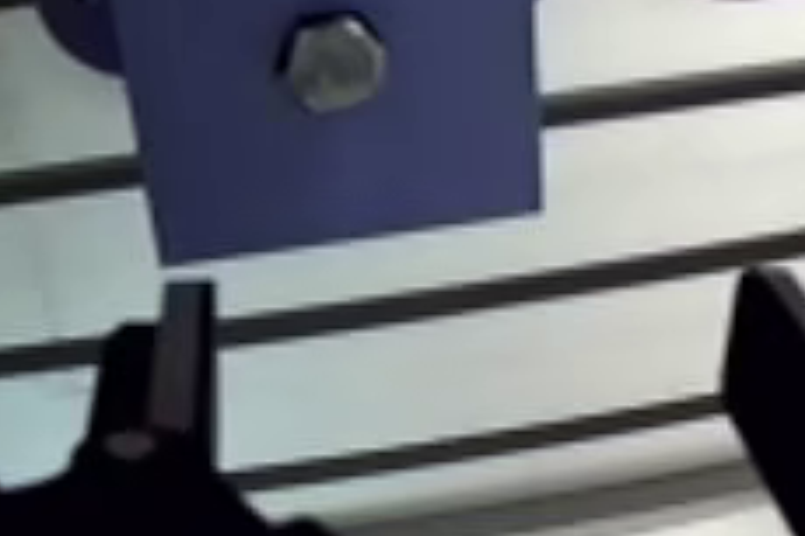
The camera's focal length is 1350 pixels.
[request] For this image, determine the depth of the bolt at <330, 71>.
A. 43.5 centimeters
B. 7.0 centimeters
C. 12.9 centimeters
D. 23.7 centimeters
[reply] D
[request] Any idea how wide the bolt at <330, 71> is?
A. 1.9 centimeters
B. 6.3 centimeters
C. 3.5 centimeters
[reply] A
